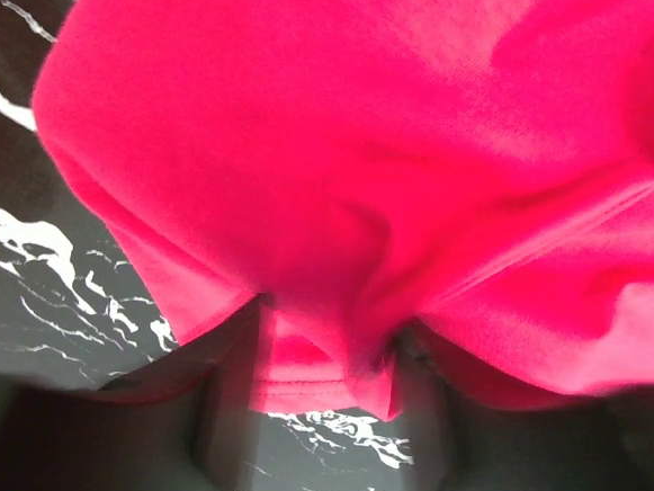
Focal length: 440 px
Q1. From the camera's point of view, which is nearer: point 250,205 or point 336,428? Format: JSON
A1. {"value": "point 250,205"}

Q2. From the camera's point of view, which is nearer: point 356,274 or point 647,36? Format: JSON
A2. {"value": "point 647,36"}

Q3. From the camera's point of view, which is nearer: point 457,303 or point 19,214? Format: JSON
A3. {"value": "point 457,303"}

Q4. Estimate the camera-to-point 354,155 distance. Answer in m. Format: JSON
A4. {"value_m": 0.125}

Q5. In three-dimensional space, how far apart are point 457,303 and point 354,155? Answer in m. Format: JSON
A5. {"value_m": 0.056}

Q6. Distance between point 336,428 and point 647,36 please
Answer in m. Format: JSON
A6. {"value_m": 0.206}

